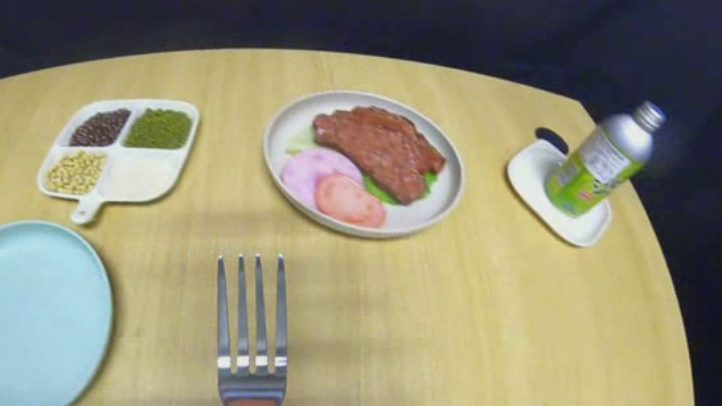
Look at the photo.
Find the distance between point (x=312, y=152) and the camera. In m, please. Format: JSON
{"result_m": 0.430}
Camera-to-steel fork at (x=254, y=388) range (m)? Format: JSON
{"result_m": 0.139}
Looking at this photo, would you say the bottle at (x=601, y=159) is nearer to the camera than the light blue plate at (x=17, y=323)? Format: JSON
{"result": false}
